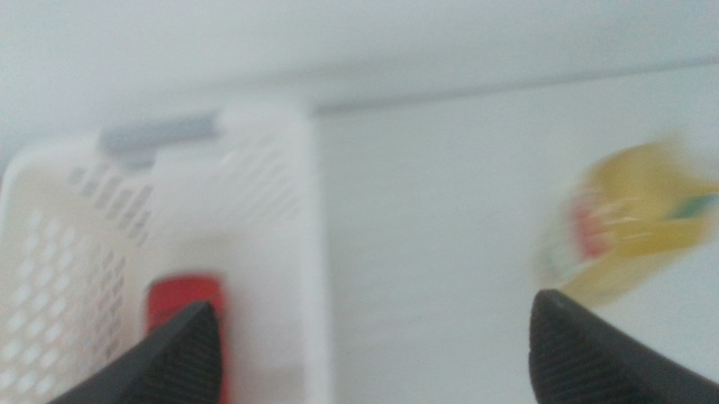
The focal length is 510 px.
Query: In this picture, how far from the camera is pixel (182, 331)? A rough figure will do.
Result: Around 4 inches.
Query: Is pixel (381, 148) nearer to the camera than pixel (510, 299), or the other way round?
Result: Pixel (510, 299).
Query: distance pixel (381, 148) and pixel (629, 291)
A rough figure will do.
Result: Around 9 inches.
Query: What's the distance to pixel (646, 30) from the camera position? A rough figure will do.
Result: Around 16 inches.
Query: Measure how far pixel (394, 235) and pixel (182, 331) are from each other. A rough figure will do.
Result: Around 13 inches.
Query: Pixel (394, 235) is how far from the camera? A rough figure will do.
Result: Around 16 inches.
